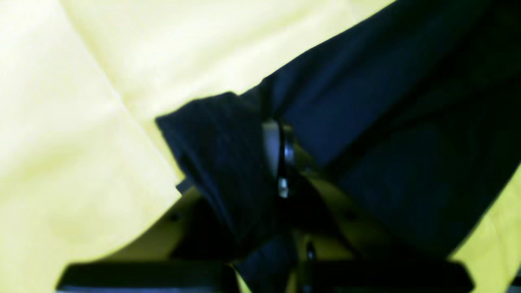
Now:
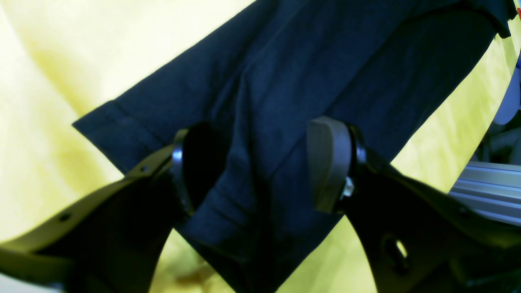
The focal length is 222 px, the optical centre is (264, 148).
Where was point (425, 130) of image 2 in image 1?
[505, 204]
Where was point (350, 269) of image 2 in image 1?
out of view
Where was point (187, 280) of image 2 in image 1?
out of view
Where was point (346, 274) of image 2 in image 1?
out of view
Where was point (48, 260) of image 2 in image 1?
on the gripper
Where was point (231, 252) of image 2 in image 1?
out of view
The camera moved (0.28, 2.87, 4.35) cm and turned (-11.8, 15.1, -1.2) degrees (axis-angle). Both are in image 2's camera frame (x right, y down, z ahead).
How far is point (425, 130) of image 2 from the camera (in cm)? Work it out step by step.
Same point in image 1: (505, 204)
Lens distortion: too large to triangulate
Depth by eye ≈ 24.0 cm
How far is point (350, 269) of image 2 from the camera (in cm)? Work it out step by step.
Same point in image 1: out of view, so can't triangulate
Depth by eye ≈ 19.6 cm
